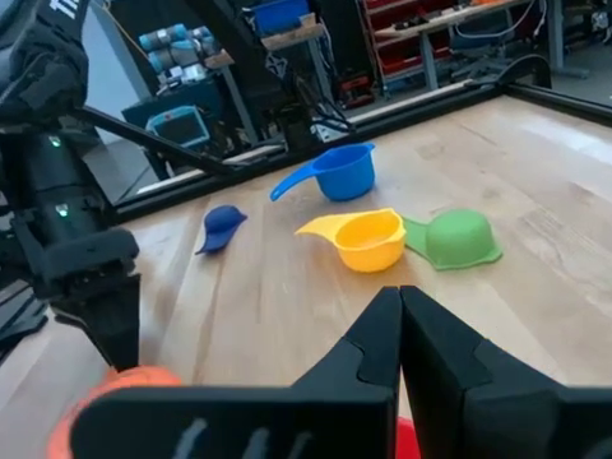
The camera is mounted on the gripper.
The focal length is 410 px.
In a horizontally flipped copy of this photo, which side would the blue cup at (342, 170) be on compared with the green cup at (454, 241), left or right?
Answer:
Right
Calling sorted(objects, key=lambda o: o.y) on pixel coordinates with y pointing down, which is first, the blue cup at (342, 170) or the green cup at (454, 241)?
Answer:
The blue cup
Suppose the lens is sharp at the distance of the blue cup at (342, 170). Is the green cup at (454, 241) blurry from being behind the focus or in front of the focus?
Answer:
In front of the focus
Suppose the blue cup at (342, 170) and the green cup at (454, 241) were shifted, keeping their distances from the camera, so it looked straight through both. Which would be at the back, the blue cup at (342, 170) or the green cup at (454, 241)?
Answer:
The blue cup
Is it true that the green cup at (454, 241) is anywhere but the left half of the image?
Answer:
Yes
